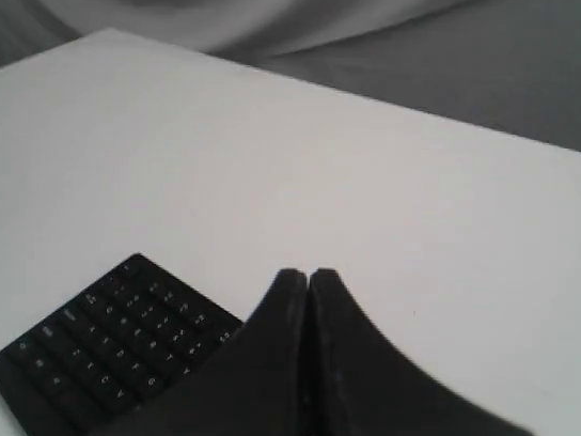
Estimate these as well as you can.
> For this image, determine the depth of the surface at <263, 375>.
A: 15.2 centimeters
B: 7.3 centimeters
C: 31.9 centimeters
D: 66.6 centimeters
B
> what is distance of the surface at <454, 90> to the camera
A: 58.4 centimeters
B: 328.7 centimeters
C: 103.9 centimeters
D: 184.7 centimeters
C
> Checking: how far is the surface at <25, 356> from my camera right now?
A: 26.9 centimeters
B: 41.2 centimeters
B
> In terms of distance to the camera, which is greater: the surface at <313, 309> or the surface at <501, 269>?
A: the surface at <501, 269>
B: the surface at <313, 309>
A
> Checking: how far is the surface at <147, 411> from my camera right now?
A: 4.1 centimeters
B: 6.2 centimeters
B
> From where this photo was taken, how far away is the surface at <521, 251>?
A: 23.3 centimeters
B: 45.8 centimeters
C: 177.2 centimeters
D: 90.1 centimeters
B
